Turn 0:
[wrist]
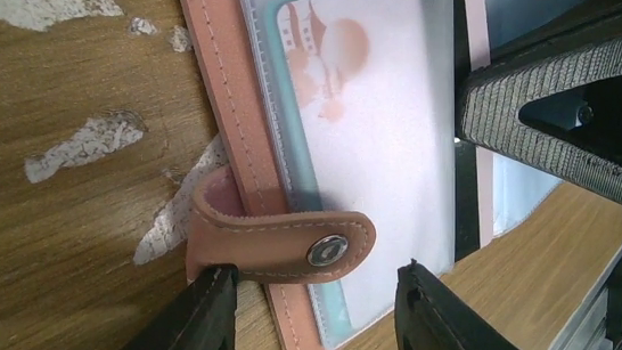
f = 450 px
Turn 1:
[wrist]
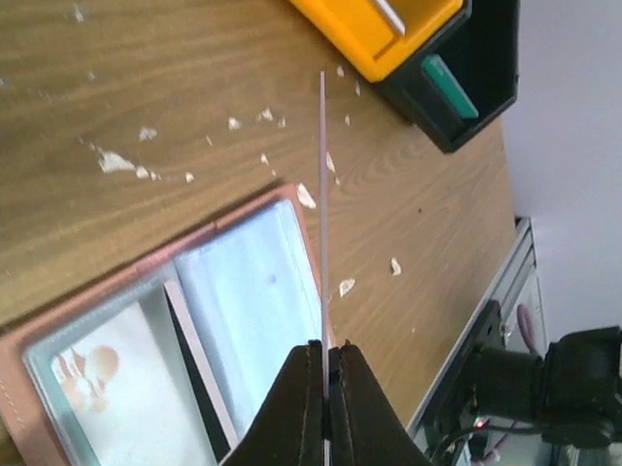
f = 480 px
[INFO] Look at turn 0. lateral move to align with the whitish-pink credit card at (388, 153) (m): 0.018 to the right
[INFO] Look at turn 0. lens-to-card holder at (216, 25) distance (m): 0.084
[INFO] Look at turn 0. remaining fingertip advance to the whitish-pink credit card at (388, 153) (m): 0.025
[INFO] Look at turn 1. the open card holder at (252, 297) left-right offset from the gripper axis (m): 0.034 to the left
